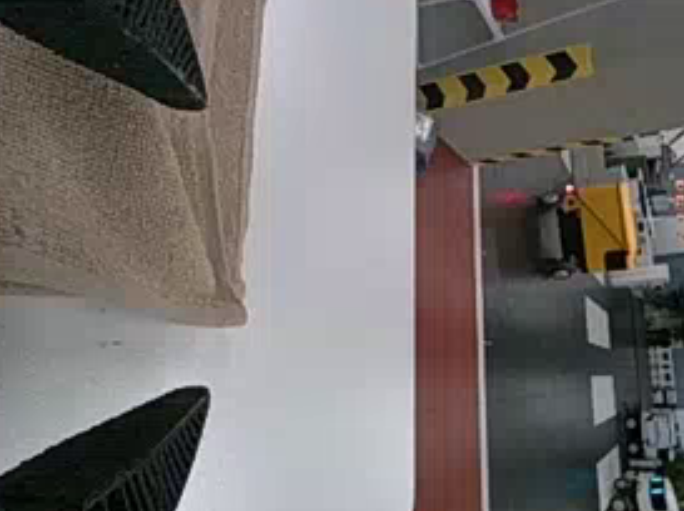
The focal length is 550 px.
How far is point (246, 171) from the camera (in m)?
0.276
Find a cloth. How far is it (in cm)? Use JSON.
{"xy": [111, 176], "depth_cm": 20.8}
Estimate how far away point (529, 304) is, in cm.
416.8
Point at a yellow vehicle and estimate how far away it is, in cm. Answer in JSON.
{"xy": [587, 216], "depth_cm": 450.8}
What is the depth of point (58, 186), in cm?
19.1
